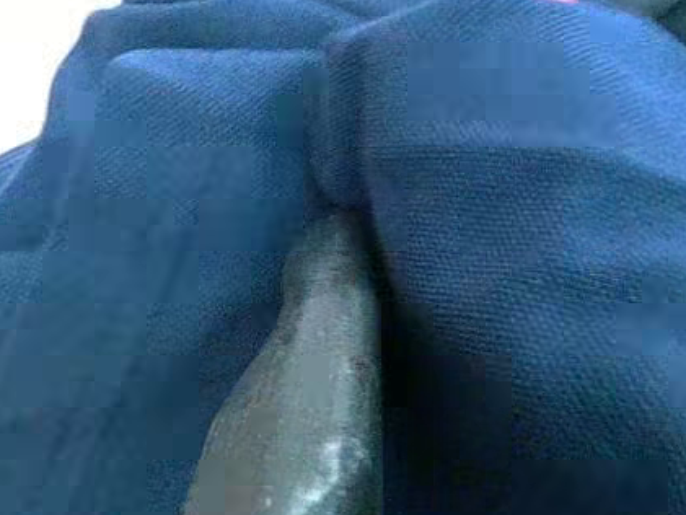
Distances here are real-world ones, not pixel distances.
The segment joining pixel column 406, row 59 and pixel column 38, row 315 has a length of 2.4 inches.
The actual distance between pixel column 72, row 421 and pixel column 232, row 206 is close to 1.4 inches.
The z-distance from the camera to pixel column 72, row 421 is 3.7 inches.
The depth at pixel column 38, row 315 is 3.9 inches.
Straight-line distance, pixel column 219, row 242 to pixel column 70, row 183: 1.0 inches.
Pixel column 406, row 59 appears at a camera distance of 3.2 inches.
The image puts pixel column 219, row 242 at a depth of 3.8 inches.
